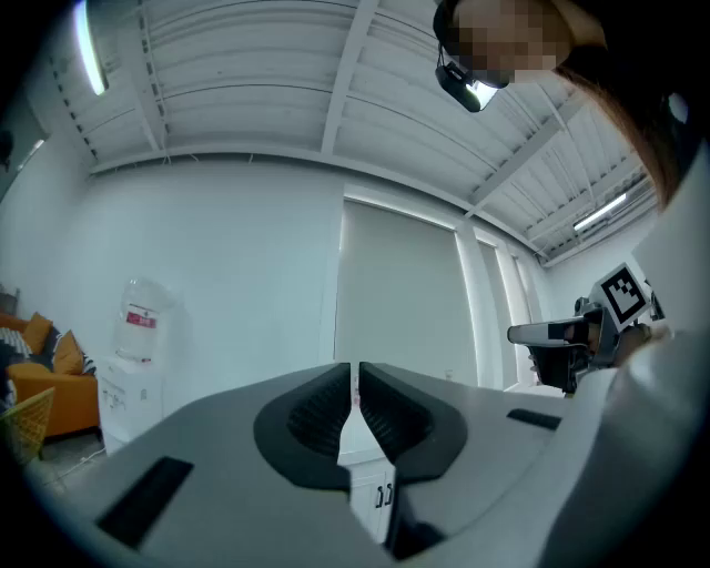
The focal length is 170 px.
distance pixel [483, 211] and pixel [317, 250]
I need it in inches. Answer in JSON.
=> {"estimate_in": 90.8}
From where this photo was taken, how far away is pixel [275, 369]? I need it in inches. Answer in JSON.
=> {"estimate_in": 35.2}
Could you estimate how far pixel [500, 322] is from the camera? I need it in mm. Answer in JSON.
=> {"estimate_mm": 1905}
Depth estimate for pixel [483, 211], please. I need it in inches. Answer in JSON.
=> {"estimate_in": 75.1}
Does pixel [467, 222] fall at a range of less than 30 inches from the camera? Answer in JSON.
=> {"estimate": false}
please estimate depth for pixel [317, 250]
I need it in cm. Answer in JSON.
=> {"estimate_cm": 123.5}
